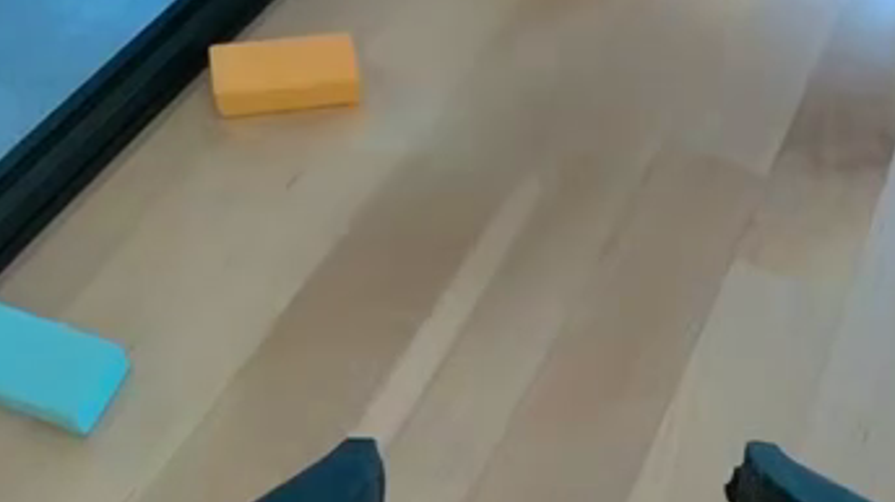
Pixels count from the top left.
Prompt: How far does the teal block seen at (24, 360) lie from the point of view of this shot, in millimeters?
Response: The teal block seen at (24, 360) sits about 280 mm away.

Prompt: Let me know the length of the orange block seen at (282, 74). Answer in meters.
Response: Maybe 0.062 m.

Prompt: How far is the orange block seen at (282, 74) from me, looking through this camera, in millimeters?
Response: That's 358 mm.

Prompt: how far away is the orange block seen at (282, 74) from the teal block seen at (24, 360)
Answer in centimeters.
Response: 15.8 cm

